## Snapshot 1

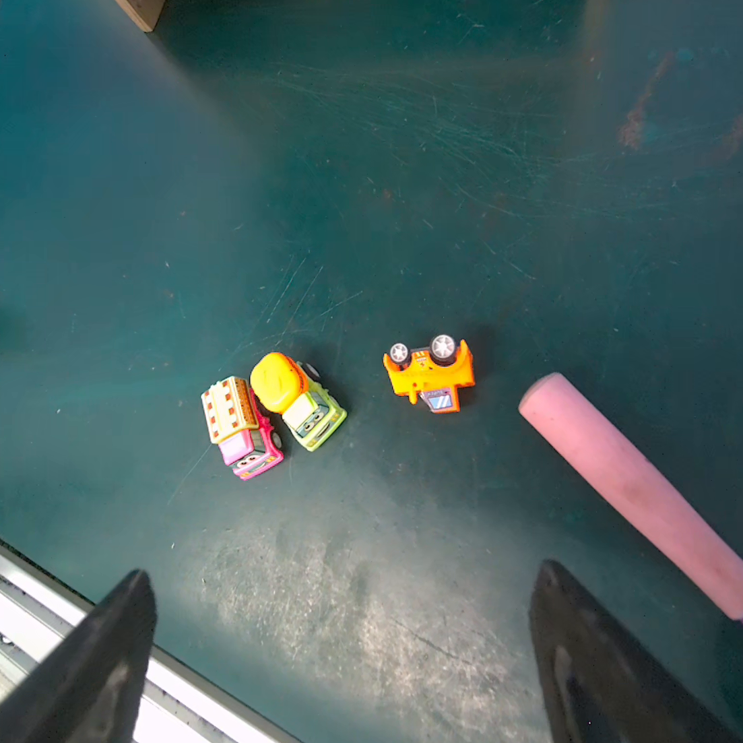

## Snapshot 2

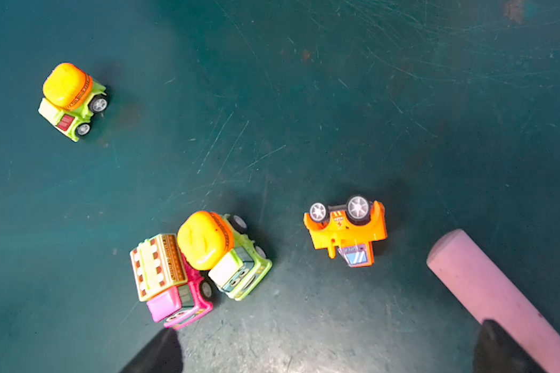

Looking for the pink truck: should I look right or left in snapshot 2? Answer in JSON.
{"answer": "left"}
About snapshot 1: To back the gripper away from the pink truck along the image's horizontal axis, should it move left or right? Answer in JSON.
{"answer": "right"}
